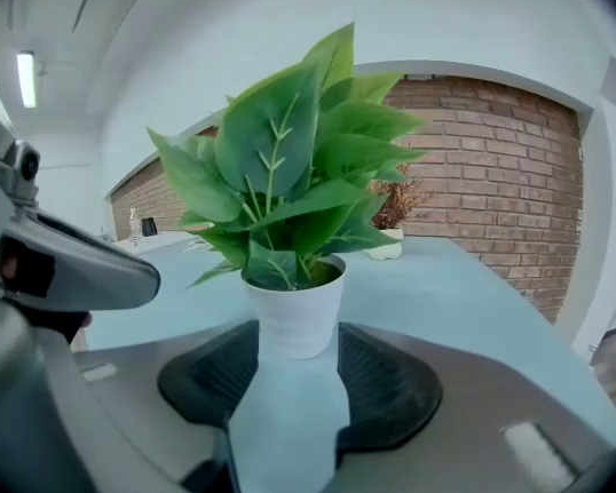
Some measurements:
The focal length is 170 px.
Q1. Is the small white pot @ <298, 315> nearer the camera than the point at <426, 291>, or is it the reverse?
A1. small white pot @ <298, 315>

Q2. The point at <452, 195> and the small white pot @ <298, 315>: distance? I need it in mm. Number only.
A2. 750

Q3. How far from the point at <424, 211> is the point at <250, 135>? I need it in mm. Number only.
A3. 720

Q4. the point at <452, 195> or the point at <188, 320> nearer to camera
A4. point at <188, 320>

